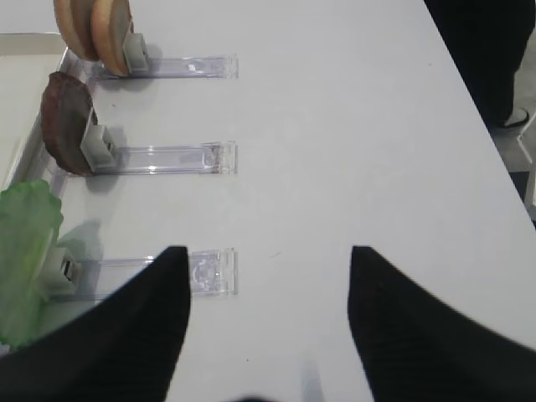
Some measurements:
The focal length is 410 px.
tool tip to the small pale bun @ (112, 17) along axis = 0.352 m.
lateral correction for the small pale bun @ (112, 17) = Left.
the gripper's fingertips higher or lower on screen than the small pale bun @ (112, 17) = Lower.
